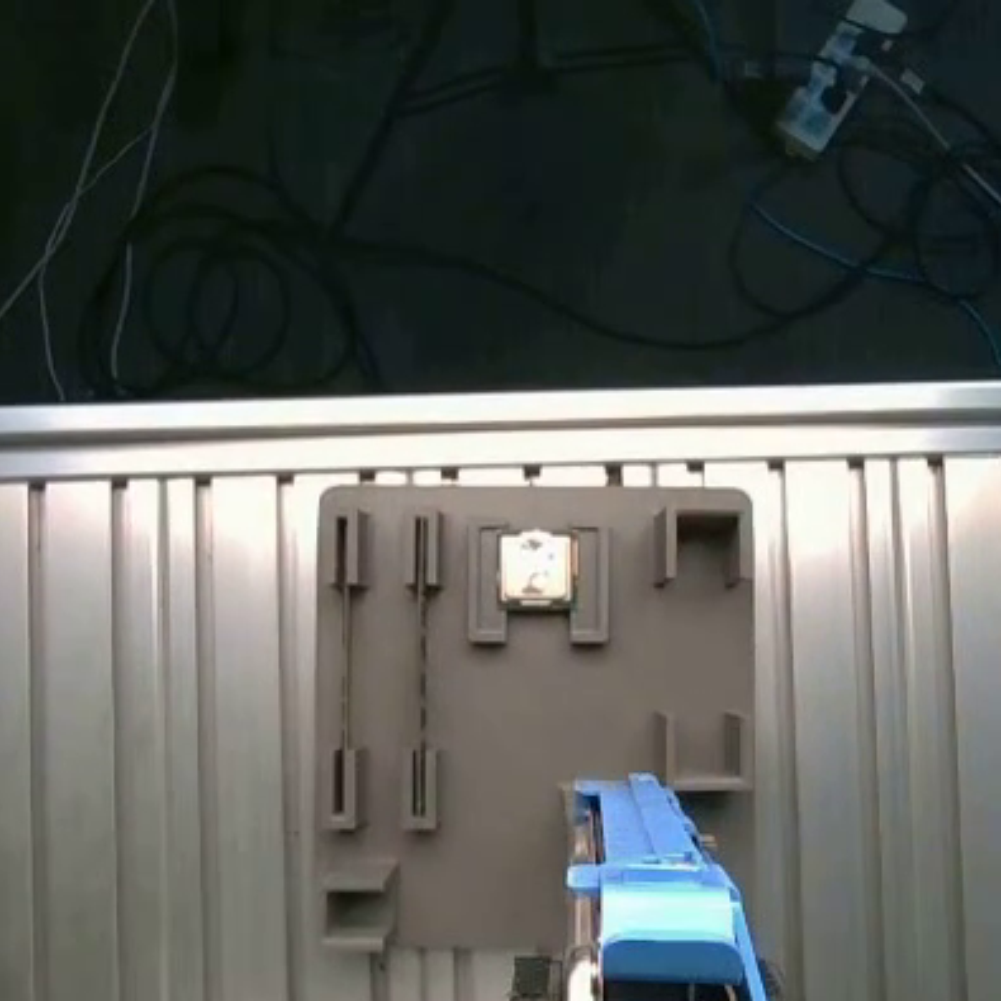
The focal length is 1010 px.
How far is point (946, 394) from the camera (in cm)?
49.1
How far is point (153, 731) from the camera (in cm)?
47.7
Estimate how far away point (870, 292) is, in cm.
130.4
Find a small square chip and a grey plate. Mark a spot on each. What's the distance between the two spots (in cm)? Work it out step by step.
Small square chip: at (535, 571), depth ~ 46.4 cm
Grey plate: at (530, 840), depth ~ 47.0 cm
Difference across the image ~ 12.5 cm
Depth difference = 47.0 - 46.4 = 0.6 cm
Straight-line distance = sqrt(difference across the image**2 + depth difference**2) = sqrt(12.5**2 + 0.6**2) = 12.5 cm
